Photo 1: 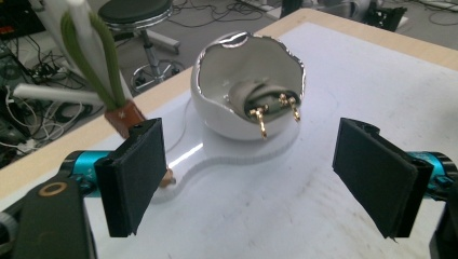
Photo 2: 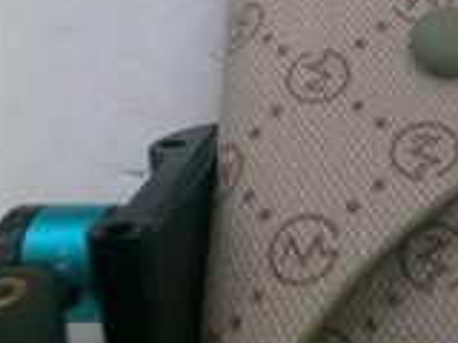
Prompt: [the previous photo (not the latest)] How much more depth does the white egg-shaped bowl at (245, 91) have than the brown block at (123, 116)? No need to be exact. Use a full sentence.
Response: Taking the brown block at (123, 116) as the reference, the white egg-shaped bowl at (245, 91) is farther away by 7 cm.

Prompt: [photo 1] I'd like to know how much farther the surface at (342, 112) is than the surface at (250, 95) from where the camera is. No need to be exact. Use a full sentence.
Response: Relative to the camera, the surface at (342, 112) is deeper than the surface at (250, 95) by 11 cm.

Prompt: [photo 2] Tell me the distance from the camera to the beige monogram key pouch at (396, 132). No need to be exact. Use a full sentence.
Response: The beige monogram key pouch at (396, 132) is at a depth of 7 cm.

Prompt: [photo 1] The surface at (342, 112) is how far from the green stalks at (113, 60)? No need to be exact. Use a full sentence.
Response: The 3D distance between the green stalks at (113, 60) and the surface at (342, 112) comes to 31 cm.

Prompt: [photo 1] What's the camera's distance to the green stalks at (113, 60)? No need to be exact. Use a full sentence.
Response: The green stalks at (113, 60) appear at a camera distance of 16 cm.

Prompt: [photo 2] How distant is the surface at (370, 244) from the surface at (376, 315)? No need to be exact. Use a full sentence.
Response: The vector from the surface at (376, 315) to the surface at (370, 244) has a length of 1 cm.

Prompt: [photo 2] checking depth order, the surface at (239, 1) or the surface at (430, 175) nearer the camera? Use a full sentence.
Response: Of the surface at (239, 1) and the surface at (430, 175), the camera is closer to the surface at (430, 175).

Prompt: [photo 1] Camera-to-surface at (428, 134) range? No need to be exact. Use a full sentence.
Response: Relative to the camera, the surface at (428, 134) sits at a depth of 32 cm.

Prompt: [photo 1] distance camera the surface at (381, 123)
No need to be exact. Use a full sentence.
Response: The surface at (381, 123) has a depth from the camera of 33 cm.

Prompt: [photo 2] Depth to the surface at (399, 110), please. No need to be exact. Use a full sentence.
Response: The picture puts the surface at (399, 110) at a depth of 7 cm.

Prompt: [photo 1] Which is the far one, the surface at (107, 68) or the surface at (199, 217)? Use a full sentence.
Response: Of the surface at (107, 68) and the surface at (199, 217), the one sitting further away is the surface at (199, 217).

